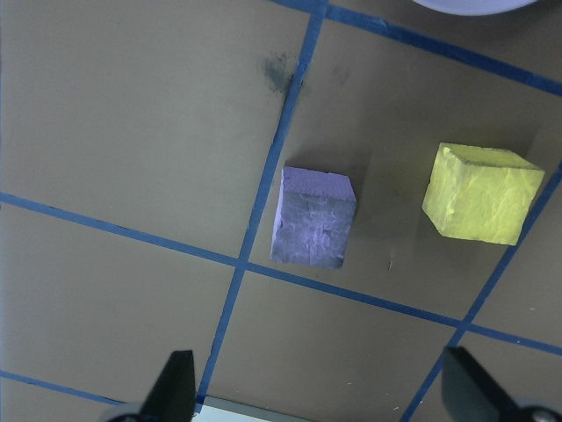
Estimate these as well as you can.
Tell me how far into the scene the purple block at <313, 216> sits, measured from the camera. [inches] 12.3 in
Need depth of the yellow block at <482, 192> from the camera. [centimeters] 30.0 cm
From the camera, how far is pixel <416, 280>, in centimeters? 40.1 cm
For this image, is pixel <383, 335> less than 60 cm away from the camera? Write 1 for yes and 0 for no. 1
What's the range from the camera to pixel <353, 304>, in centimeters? 41.6 cm
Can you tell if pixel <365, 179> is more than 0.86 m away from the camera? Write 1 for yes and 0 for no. 0
